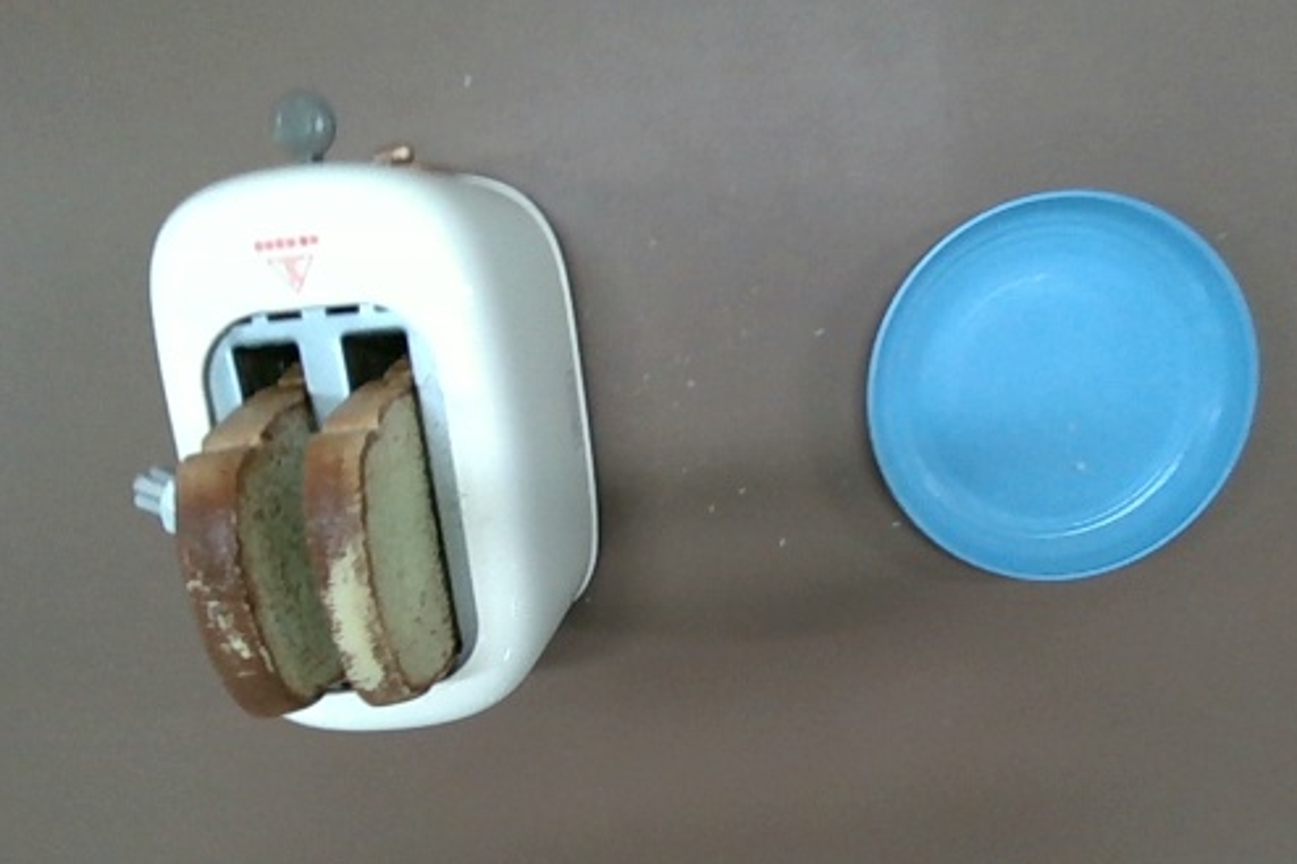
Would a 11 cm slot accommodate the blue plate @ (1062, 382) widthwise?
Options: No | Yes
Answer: No
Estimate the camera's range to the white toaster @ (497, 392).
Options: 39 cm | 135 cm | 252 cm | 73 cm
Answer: 39 cm
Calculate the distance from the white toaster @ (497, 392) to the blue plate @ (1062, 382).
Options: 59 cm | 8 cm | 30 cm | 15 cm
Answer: 30 cm
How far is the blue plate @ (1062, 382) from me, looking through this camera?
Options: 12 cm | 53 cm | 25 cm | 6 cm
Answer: 53 cm
